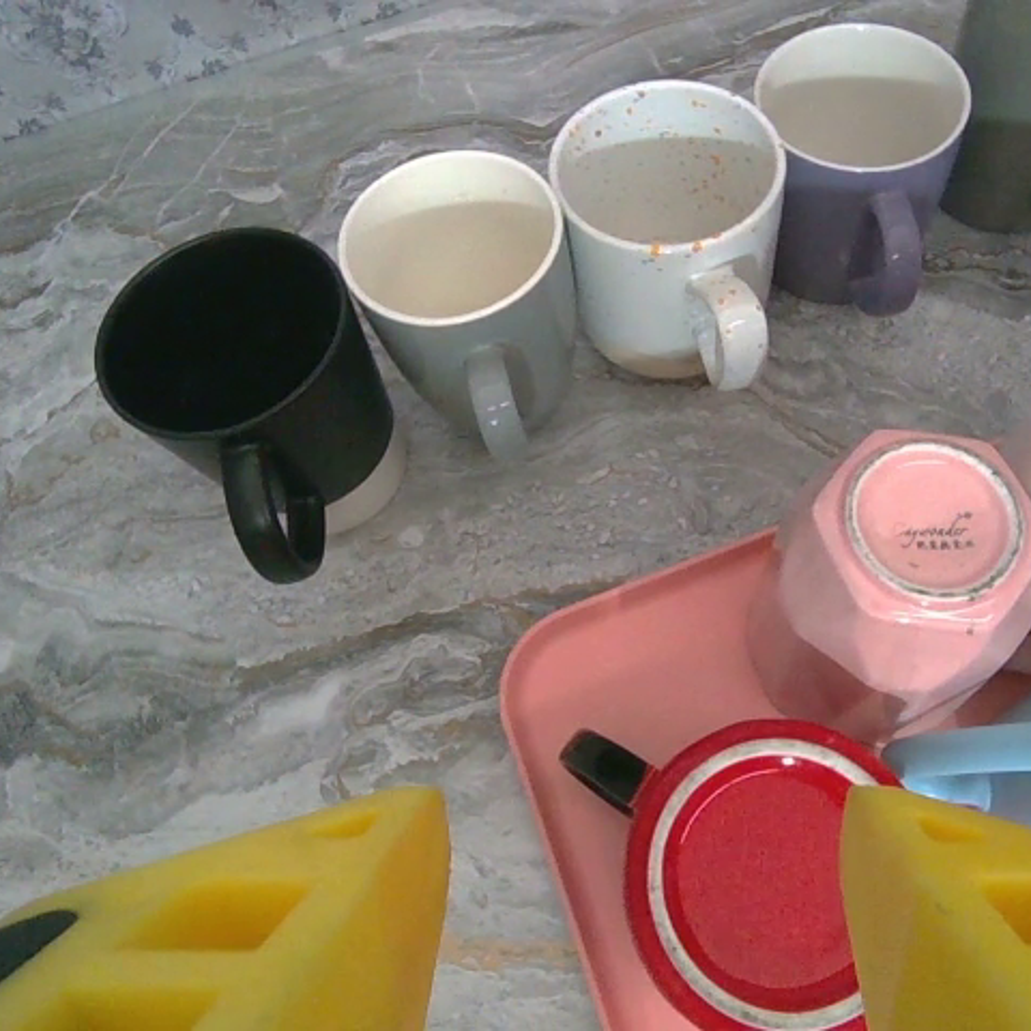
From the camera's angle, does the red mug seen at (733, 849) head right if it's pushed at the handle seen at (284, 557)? No.
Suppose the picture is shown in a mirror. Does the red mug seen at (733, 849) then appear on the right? No.
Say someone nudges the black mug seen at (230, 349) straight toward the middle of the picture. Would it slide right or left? Right.
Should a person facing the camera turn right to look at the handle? Yes.
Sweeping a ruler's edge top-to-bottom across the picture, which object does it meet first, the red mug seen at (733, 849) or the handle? The handle.
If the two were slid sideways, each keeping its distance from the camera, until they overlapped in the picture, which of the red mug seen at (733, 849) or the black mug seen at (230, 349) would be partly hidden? The black mug.
